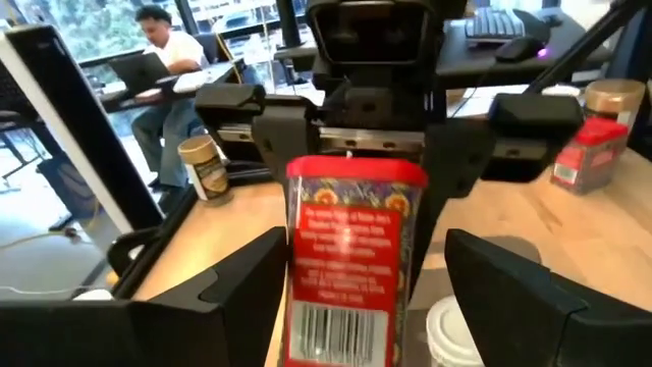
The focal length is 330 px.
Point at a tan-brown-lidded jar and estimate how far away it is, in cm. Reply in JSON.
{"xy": [198, 149], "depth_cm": 51.7}
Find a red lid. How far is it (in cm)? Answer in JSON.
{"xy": [311, 166], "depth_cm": 10.6}
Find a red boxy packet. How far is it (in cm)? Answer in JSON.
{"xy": [354, 195], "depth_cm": 10.2}
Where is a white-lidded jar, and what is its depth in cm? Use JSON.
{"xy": [451, 346], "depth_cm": 18.7}
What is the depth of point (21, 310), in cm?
3.6
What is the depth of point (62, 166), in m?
2.27
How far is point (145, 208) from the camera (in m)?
1.31
